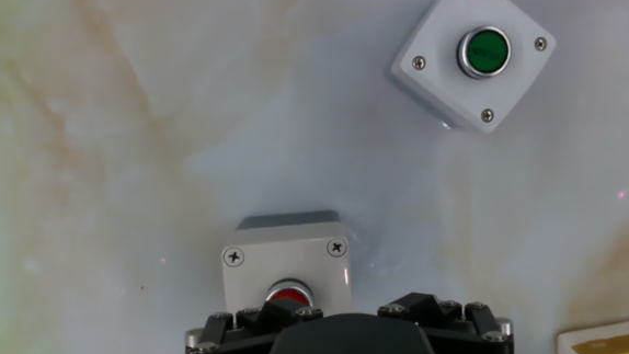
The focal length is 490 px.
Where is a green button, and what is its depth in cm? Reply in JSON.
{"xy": [487, 49], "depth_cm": 28.5}
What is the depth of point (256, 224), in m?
0.351
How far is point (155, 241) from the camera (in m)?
0.368
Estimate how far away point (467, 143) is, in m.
0.379
